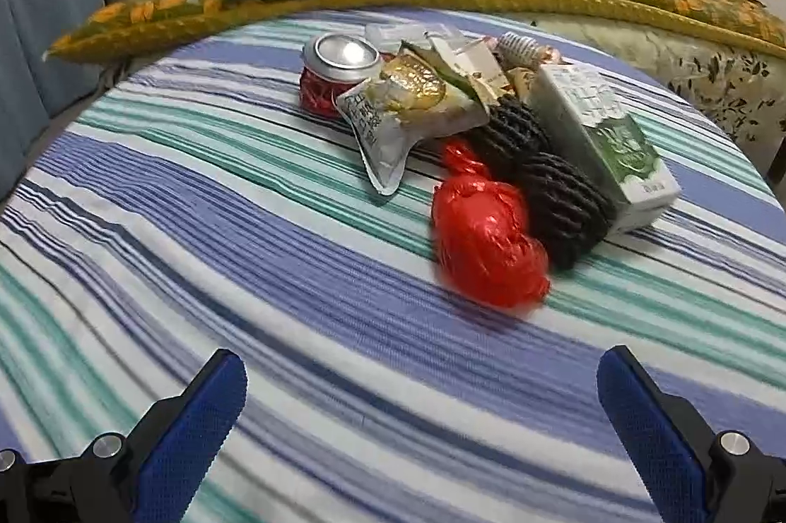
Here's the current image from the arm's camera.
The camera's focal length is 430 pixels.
> Which direction, right or left, would a robot push the red can at (x=338, y=61) to get it to the red plastic bag at (x=491, y=255)?
Right.
> To reach the striped cloth at (x=424, y=497), which vertical direction in the picture must the red can at (x=338, y=61) travel?
Down.
> Is the red plastic bag at (x=491, y=255) too wide for a parallel gripper with a 100 mm stroke? Answer yes or no.
No.
> To drag the red plastic bag at (x=491, y=255) across to the striped cloth at (x=424, y=497), does it go up or down in the image?
Down.
> Seen from the camera, does the red can at (x=338, y=61) have to move closer or farther to get over to the red plastic bag at (x=491, y=255)?
Closer.
